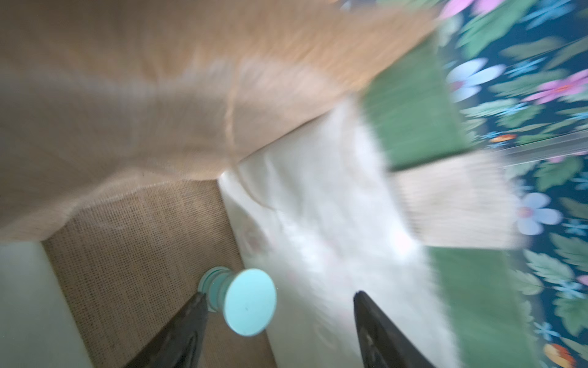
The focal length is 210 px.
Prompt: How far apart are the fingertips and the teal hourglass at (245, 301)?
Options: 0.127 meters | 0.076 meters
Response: 0.076 meters

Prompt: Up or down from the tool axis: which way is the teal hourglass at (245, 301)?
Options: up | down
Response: down

